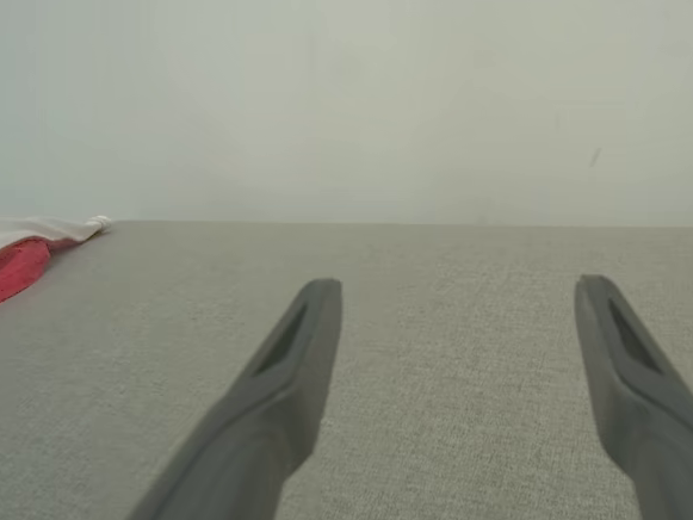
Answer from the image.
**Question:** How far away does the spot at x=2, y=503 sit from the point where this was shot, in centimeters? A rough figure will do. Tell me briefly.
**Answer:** 27 centimeters.

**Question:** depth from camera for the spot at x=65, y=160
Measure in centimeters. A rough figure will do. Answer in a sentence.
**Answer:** It's 85 centimeters away.

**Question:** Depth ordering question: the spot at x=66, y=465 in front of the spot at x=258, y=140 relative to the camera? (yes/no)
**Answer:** Yes

